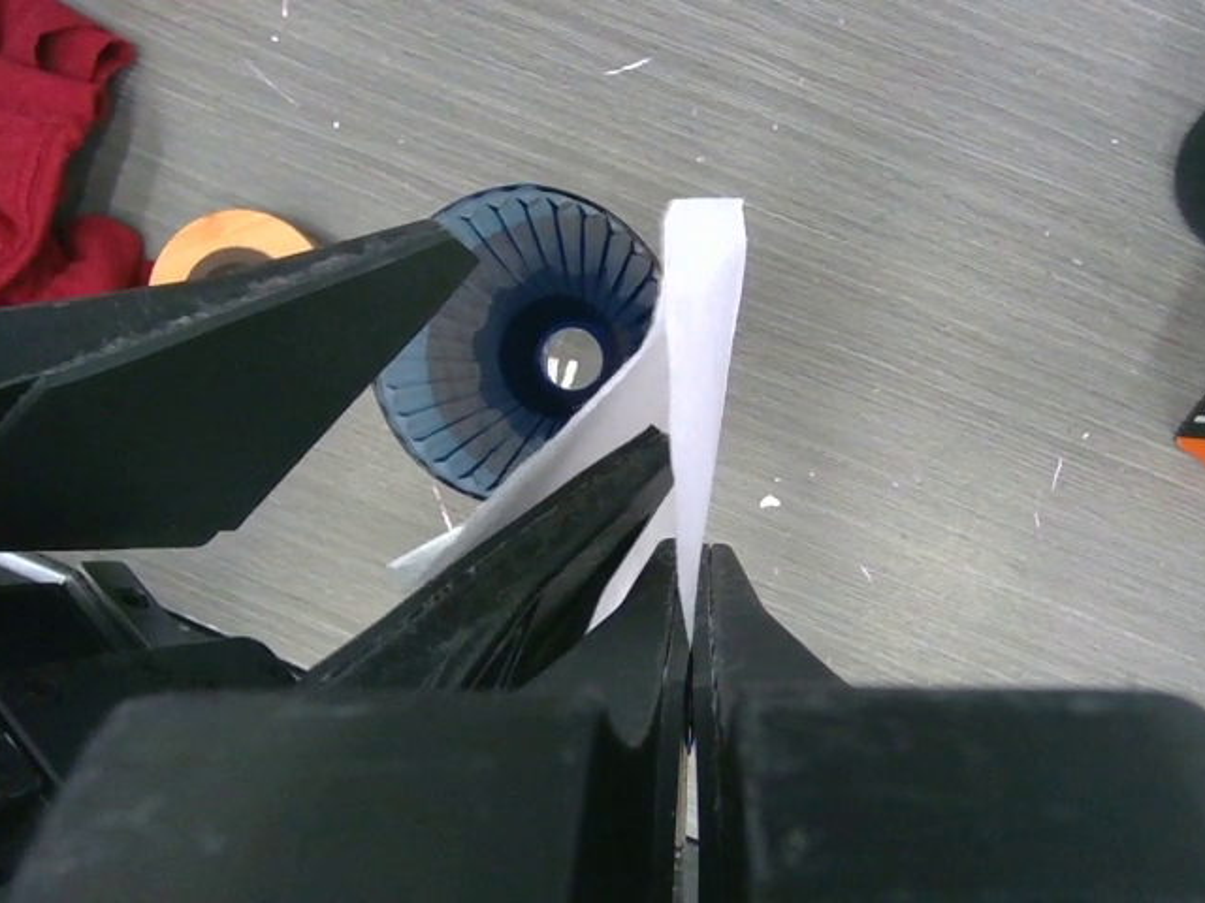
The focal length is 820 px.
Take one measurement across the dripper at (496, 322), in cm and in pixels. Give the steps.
Actual span: about 9.2 cm
Edge pixels: (392, 426), (608, 211)
Span in the image = sqrt((608 - 392)^2 + (426 - 211)^2) = 305 px
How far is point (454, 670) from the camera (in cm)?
10.1
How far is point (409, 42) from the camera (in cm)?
42.9
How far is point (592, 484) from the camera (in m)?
0.12
